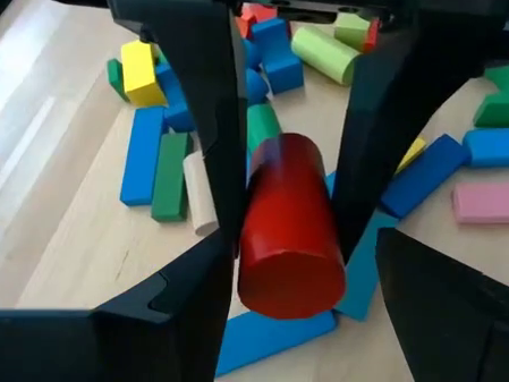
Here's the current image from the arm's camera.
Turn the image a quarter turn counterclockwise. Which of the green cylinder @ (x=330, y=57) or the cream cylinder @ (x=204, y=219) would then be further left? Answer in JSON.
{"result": "the green cylinder"}
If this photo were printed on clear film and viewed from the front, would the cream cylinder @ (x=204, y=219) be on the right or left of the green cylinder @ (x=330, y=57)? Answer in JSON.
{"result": "left"}
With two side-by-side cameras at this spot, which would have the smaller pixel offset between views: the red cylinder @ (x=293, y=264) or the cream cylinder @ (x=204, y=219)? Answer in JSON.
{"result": "the cream cylinder"}
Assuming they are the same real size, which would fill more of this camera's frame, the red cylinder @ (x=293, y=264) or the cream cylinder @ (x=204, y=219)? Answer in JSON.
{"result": "the red cylinder"}
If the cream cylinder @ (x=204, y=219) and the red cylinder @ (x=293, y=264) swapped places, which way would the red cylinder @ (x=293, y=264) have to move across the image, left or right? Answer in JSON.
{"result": "left"}
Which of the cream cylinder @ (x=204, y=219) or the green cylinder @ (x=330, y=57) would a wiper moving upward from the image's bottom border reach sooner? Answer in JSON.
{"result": "the cream cylinder"}
